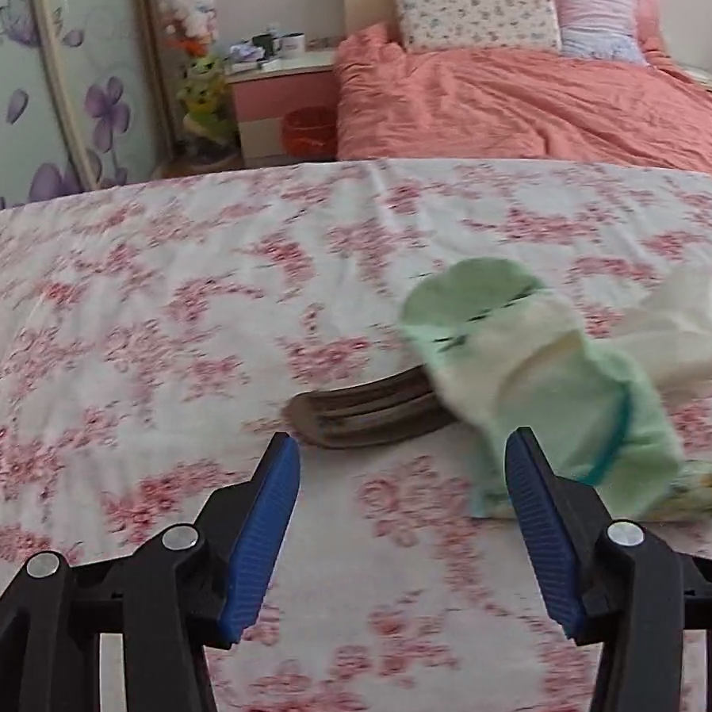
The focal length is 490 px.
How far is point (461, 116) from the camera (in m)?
1.162
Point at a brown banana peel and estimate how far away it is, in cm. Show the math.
Location: (367, 411)
Edge pixels: (360, 383), (376, 447)
Size in the image = √((376 - 360)² + (447 - 383)²) = 66 px
Actual size ≈ 2.7 cm
Distance = focal length · actual size / size in the image = 490 · 2.7 / 66 = 20.0 cm
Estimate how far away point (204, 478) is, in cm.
18.5
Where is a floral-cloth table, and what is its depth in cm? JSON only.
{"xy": [89, 359], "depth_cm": 23.0}
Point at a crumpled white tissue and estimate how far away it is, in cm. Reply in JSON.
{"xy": [692, 327], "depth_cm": 18.2}
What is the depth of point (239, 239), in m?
0.310
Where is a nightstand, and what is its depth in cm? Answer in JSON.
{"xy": [280, 97], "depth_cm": 171.1}
